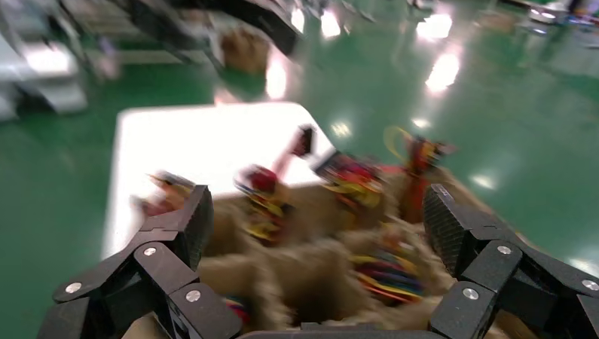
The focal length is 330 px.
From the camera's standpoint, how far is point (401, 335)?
0.068m

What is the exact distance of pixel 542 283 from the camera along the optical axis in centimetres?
9.3

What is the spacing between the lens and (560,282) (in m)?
0.088

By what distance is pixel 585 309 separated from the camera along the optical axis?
0.080 metres

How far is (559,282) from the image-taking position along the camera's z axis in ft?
0.290

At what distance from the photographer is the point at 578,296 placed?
83 mm
